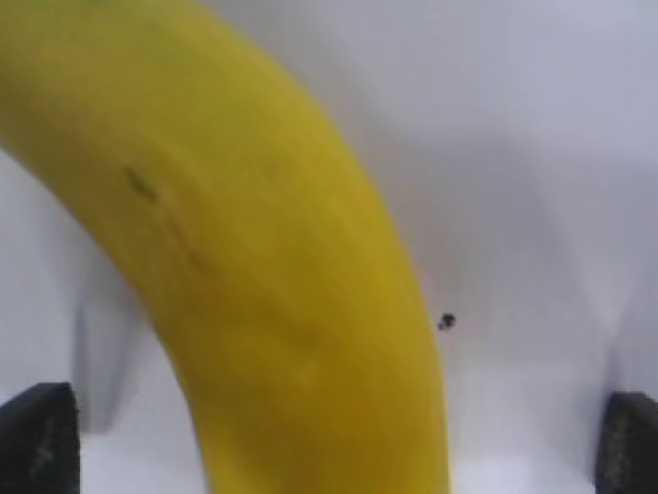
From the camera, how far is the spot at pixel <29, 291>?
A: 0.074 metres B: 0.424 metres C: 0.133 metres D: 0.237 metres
C
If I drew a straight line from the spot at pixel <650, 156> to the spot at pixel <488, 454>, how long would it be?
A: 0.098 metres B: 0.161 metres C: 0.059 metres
C
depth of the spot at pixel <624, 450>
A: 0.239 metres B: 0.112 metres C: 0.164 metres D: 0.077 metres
B
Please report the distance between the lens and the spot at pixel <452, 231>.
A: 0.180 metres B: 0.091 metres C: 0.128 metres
C
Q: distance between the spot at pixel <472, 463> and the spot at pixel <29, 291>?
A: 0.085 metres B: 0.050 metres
A
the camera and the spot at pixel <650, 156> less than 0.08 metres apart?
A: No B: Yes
A
